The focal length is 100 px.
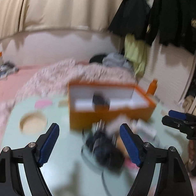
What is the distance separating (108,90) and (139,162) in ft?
0.929

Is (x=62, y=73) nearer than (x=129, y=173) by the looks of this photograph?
No

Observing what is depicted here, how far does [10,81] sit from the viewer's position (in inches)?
29.84

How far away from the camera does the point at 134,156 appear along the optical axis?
2.64 inches

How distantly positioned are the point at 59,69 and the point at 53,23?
697 millimetres

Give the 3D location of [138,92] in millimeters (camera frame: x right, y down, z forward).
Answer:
(148, -20, 339)

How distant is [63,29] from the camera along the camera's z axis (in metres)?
1.039

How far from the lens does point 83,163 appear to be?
6.07 inches

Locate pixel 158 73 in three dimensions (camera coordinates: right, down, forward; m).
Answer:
(0.626, -0.257, 0.854)

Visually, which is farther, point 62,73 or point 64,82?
point 62,73

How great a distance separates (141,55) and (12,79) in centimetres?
152.5

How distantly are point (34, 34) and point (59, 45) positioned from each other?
0.415 meters

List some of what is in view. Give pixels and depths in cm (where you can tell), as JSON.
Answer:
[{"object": "orange box", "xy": [109, 103]}, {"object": "pale green tabletop", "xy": [61, 153], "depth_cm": 16.1}, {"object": "round wooden lid", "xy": [33, 122], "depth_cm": 21.3}]

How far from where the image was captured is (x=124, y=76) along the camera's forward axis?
3.498ft

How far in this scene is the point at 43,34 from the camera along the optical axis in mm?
977

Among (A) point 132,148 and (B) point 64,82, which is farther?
(B) point 64,82

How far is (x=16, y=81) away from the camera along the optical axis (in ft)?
2.545

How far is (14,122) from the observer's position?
184 mm
